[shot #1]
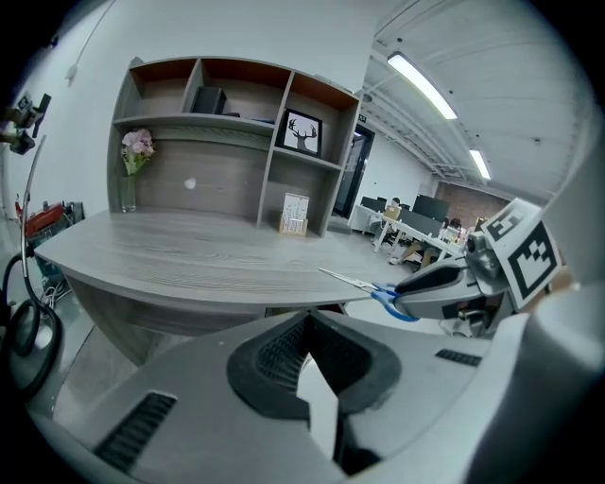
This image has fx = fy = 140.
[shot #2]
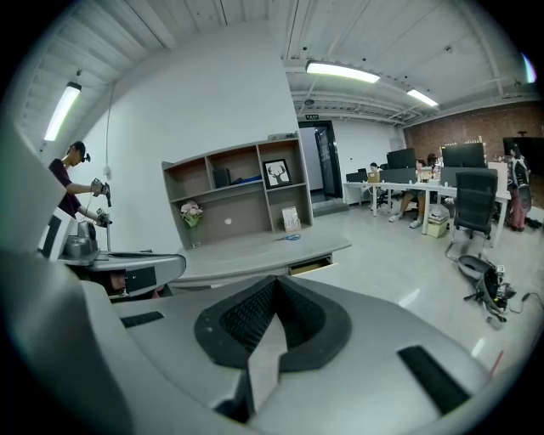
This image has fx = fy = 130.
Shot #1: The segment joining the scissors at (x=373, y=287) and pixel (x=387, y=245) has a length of 3.580 m.
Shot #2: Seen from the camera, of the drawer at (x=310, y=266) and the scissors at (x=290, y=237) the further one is the scissors.
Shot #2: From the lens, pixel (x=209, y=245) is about 0.785 m away.
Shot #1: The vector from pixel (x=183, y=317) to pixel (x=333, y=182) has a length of 0.792 m.
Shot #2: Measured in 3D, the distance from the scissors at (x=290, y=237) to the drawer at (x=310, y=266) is 0.200 m.
